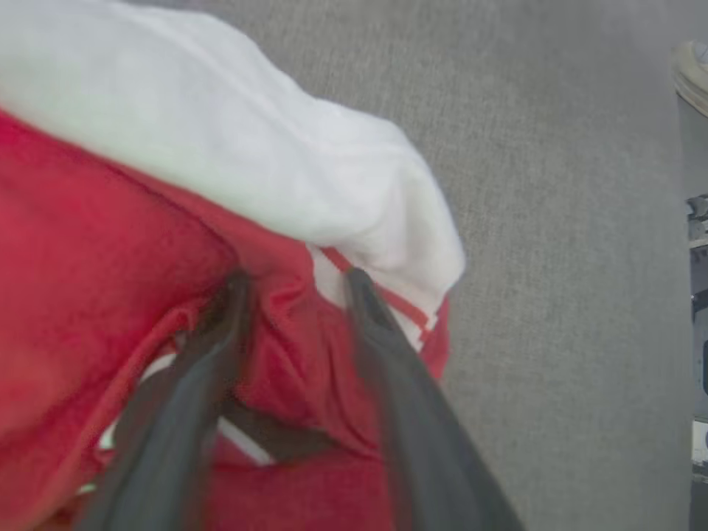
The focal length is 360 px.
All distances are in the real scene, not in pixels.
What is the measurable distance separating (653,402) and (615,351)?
0.027m

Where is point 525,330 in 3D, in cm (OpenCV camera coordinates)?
(6.2, 2.4, 13.8)

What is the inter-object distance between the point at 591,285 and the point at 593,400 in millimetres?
45

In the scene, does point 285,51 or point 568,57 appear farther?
point 568,57

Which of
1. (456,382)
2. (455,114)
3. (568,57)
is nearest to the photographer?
(456,382)

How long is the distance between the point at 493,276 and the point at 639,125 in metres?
0.122

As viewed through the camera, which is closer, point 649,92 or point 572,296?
point 572,296

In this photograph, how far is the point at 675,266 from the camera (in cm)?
17.1

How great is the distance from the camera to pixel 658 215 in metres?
0.174

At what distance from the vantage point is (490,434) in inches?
4.90

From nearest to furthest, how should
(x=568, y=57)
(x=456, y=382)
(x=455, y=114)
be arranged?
1. (x=456, y=382)
2. (x=455, y=114)
3. (x=568, y=57)

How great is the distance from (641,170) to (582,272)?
0.068 metres

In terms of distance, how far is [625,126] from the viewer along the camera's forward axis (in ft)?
0.583

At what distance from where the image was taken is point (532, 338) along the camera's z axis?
0.452 ft

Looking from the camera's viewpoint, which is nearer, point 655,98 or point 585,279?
point 585,279

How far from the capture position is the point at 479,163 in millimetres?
146

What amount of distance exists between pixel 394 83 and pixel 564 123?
0.267ft

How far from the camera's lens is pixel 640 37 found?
0.194 m

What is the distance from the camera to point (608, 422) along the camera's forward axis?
14.3cm

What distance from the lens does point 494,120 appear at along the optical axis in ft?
0.502

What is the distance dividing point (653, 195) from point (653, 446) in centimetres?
10.9

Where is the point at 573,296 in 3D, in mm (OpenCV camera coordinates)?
(85, 12, 148)

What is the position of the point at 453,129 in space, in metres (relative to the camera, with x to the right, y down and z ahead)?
(0.039, -0.054, 0.146)
